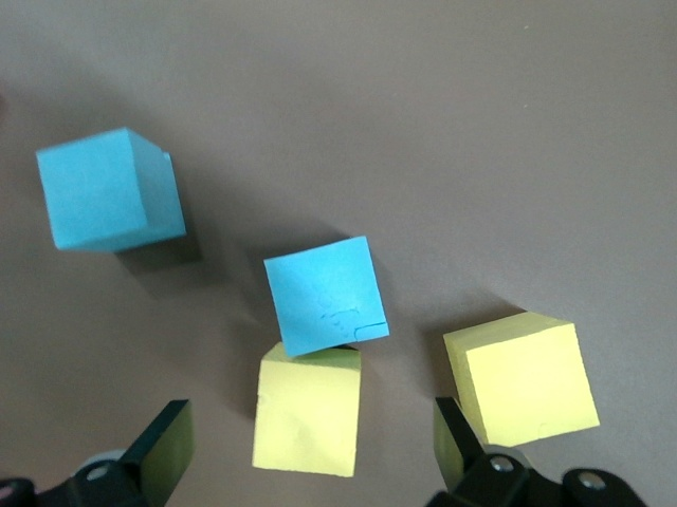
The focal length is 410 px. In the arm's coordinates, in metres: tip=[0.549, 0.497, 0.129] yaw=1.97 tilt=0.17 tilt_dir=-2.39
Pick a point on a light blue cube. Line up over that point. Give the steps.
Light blue cube: pixel (323, 294)
Spot straight below the gripper: (329, 363)
Offset right in the image ≈ -0.003 m
Offset up in the image ≈ 0.040 m
Image right, in the arm's axes = (cos(yaw), sin(yaw)) = (cos(1.97), sin(1.97)) = (-0.389, 0.921)
Image up, in the arm's axes = (-sin(yaw), cos(yaw)) = (-0.921, -0.389)
Move = offset right × image right + offset up × image up = -0.003 × (-0.389, 0.921) + 0.040 × (-0.921, -0.389) = (-0.036, -0.018) m
New position = tip + move = (0.549, 0.497) + (-0.036, -0.018) = (0.513, 0.479) m
Length of the move = √((-0.036)² + (-0.018)²) = 0.040 m
Lined up before moving (within 0.02 m)? 0.040 ≥ 0.02, so no
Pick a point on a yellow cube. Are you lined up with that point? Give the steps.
Yellow cube: pixel (308, 410)
Spot straight below the gripper: (329, 363)
Offset right in the image ≈ -0.012 m
Offset up in the image ≈ -0.026 m
Image right, in the arm's axes = (cos(yaw), sin(yaw)) = (cos(1.97), sin(1.97)) = (-0.389, 0.921)
Image up, in the arm's axes = (-sin(yaw), cos(yaw)) = (-0.921, -0.389)
Move = offset right × image right + offset up × image up = -0.012 × (-0.389, 0.921) + (-0.026) × (-0.921, -0.389) = (0.029, -0.001) m
New position = tip + move = (0.549, 0.497) + (0.029, -0.001) = (0.578, 0.496) m
Length of the move = √(0.029² + (-0.001)²) = 0.029 m
Lined up (within 0.02 m)? 0.029 ≥ 0.02, so no
